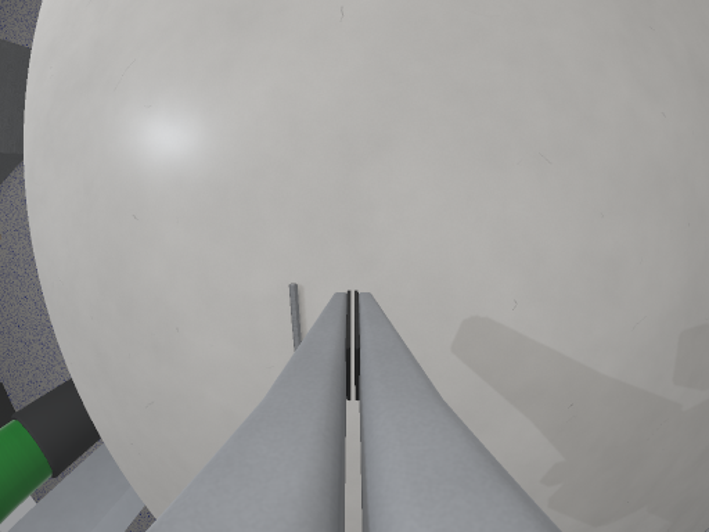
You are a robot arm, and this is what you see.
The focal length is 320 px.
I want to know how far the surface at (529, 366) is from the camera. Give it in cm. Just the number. 13.7
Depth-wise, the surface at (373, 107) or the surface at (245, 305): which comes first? surface at (373, 107)
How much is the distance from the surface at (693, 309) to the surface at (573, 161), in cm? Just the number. 13.7
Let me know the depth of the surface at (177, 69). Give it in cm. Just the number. 12.8
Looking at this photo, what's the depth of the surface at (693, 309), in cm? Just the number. 12.1
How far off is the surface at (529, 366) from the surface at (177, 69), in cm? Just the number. 23.4
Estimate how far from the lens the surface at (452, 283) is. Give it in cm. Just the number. 13.4
